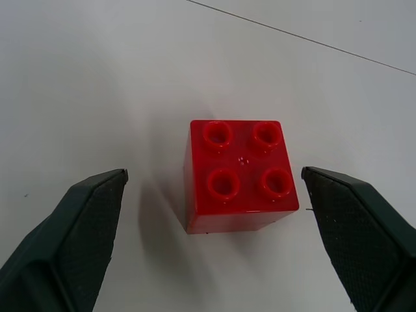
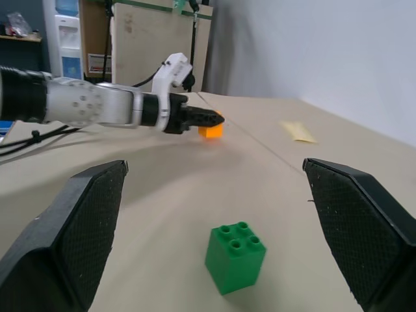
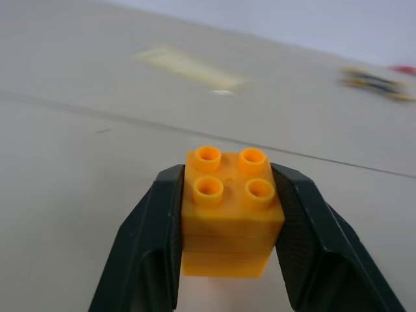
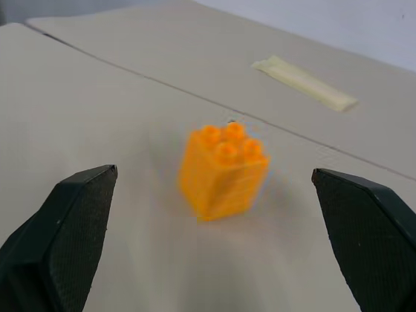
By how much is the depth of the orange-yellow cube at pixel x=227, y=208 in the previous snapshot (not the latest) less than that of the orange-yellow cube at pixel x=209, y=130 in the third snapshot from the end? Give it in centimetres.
36.1 centimetres

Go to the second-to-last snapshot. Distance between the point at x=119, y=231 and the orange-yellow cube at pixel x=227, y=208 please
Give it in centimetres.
3.1 centimetres

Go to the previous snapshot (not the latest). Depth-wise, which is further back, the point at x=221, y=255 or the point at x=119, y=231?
the point at x=221, y=255

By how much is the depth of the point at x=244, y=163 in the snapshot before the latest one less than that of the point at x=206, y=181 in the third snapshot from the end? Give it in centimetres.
23.8 centimetres

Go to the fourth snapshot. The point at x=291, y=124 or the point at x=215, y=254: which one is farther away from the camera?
the point at x=291, y=124

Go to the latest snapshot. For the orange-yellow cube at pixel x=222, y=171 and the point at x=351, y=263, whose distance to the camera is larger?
the orange-yellow cube at pixel x=222, y=171

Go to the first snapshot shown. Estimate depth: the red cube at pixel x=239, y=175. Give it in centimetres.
8.8 centimetres

